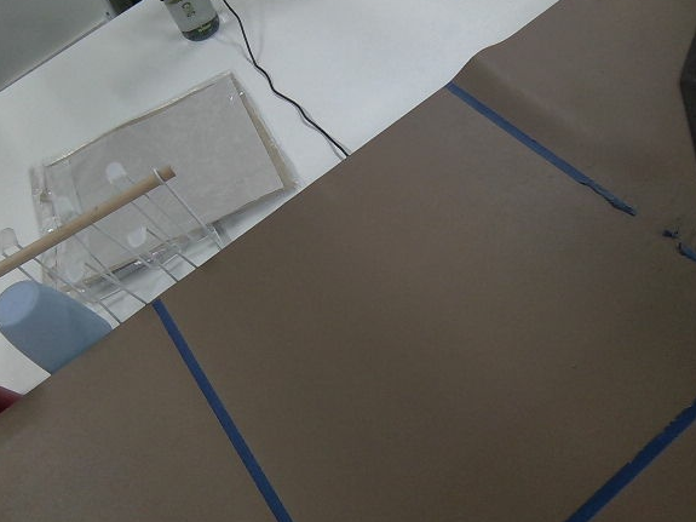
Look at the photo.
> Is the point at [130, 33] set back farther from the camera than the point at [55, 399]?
yes
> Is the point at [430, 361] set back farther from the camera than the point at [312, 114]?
no
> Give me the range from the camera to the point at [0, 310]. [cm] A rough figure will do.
55
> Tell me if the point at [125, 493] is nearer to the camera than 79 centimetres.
yes
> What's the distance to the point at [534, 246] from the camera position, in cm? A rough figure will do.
52
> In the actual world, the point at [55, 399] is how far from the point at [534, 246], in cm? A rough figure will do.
49
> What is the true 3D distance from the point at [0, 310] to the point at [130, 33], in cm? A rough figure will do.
65
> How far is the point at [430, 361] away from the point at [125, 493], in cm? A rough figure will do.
29
